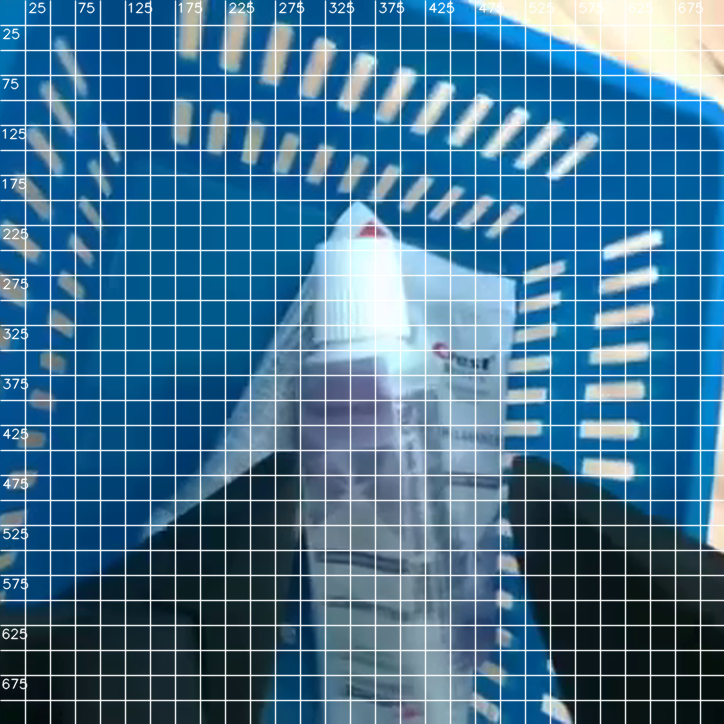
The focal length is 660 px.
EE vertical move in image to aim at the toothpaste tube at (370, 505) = down
